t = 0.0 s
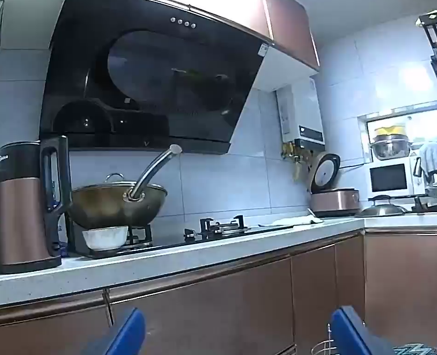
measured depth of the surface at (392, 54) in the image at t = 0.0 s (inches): 62.7
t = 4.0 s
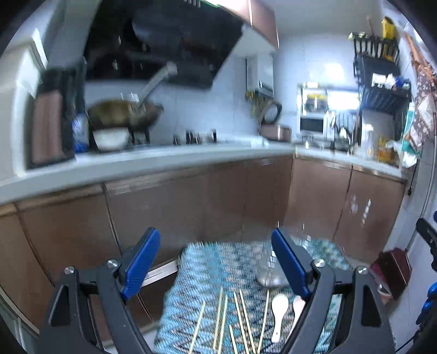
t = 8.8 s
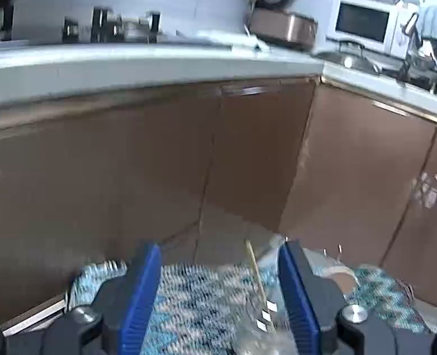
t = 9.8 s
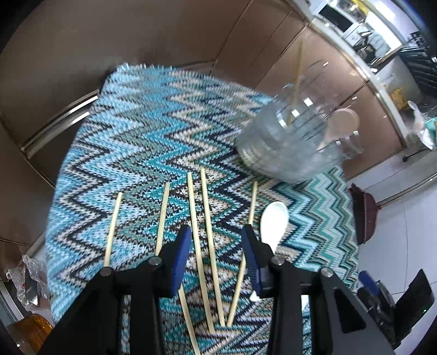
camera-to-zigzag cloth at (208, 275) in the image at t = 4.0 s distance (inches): 17.4
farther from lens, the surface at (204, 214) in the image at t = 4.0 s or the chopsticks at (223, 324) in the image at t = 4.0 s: surface at (204, 214) in the image at t = 4.0 s
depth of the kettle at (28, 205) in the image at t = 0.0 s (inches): 18.3
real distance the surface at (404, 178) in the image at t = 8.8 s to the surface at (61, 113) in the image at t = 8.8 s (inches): 42.0
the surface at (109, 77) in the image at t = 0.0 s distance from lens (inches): 32.4
